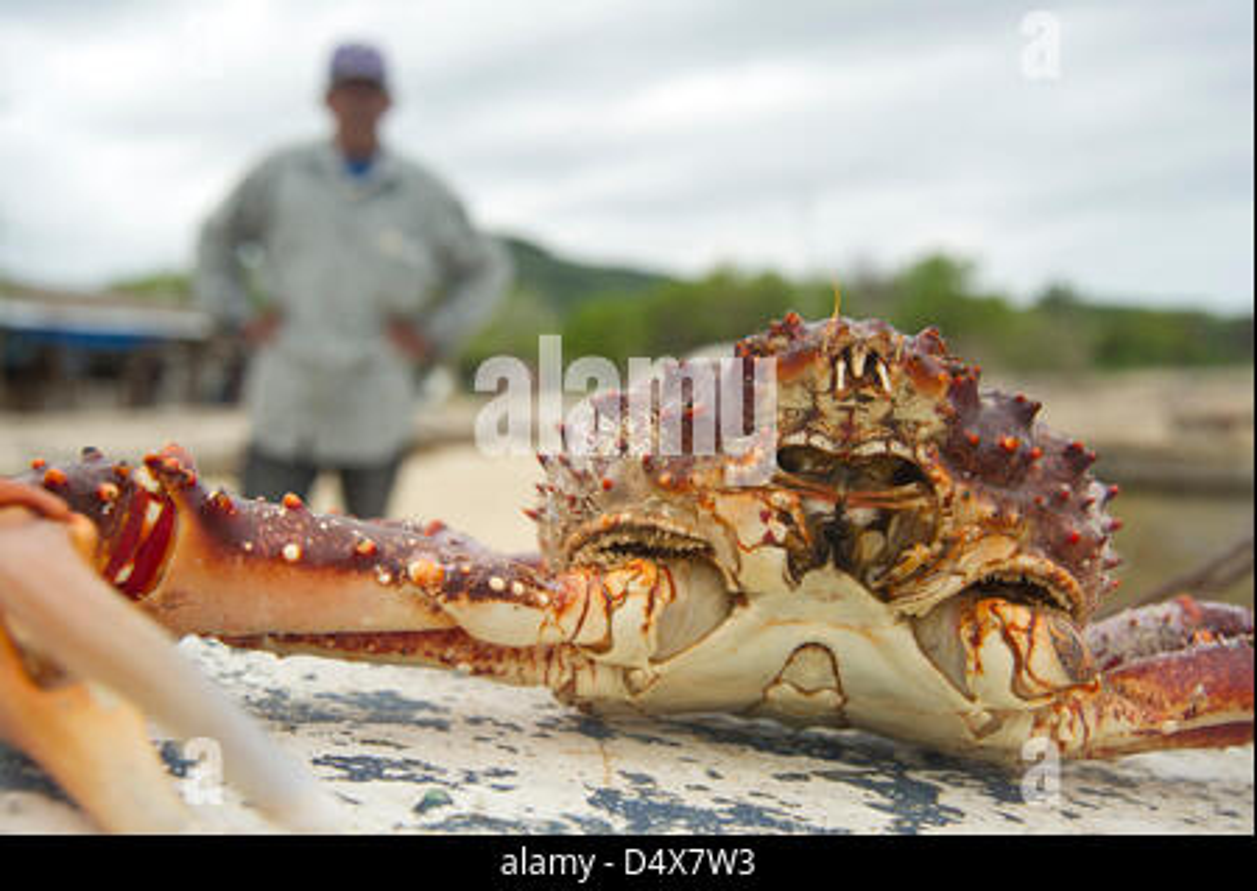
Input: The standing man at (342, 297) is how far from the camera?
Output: around 371 centimeters
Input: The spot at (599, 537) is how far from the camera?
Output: around 172 centimeters
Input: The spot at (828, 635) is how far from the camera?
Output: around 169 centimeters
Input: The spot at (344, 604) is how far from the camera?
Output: around 164 centimeters
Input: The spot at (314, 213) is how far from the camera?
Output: around 367 centimeters
